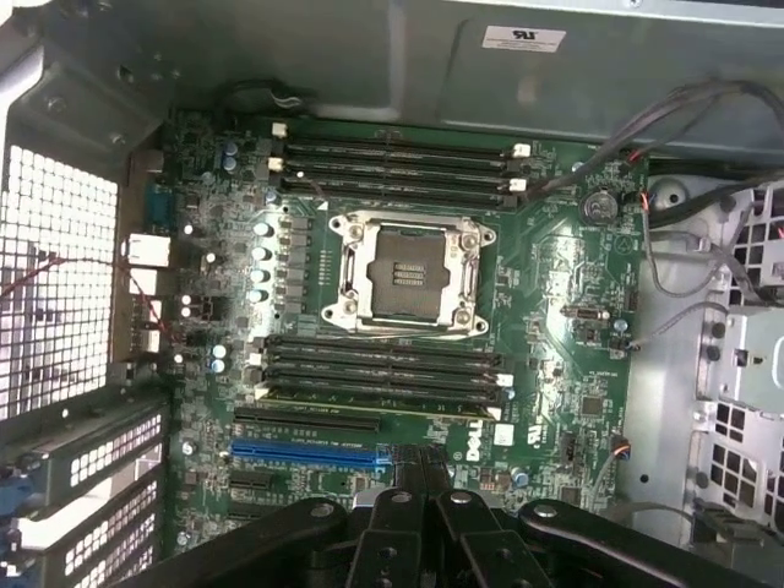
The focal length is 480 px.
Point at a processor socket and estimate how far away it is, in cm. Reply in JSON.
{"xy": [409, 266], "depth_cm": 29.8}
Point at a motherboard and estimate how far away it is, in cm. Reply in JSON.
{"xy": [374, 299], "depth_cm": 29.8}
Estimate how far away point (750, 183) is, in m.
0.304
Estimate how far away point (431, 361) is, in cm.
29.9
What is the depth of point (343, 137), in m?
0.294
